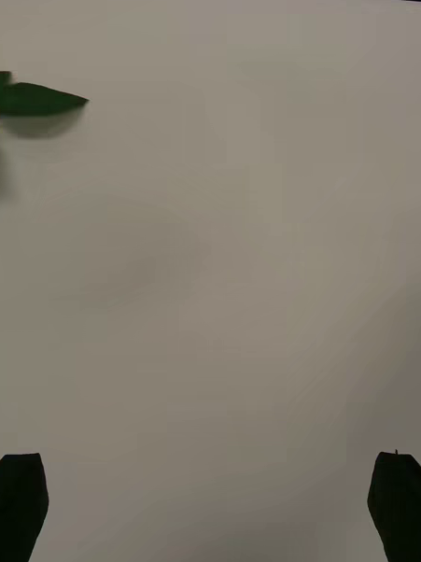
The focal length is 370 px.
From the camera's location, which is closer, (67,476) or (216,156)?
(67,476)

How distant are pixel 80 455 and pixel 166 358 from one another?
9.0cm

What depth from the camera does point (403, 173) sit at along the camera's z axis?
0.435 m

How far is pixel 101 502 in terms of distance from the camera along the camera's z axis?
0.250 metres

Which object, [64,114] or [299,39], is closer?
[64,114]

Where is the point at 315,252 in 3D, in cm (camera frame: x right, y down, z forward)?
(10.5, -2.8, 36.4)

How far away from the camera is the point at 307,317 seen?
0.341 meters

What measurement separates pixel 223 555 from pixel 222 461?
65 millimetres

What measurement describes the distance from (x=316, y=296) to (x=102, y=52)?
30.7cm

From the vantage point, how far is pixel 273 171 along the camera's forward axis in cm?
37.2

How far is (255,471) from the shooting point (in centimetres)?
29.0

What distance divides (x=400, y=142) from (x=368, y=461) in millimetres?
368

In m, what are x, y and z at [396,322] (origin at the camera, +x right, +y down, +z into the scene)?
(0.191, 0.043, 0.374)

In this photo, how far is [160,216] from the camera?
31.9 cm

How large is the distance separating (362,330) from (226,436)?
0.557ft

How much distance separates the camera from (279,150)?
38.2 centimetres

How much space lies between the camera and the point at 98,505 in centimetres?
24.9

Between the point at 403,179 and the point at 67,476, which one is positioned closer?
the point at 67,476

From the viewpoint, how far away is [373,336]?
36.1cm

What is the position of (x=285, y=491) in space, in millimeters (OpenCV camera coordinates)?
(61, 171, 294)

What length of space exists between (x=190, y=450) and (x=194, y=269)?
0.145m
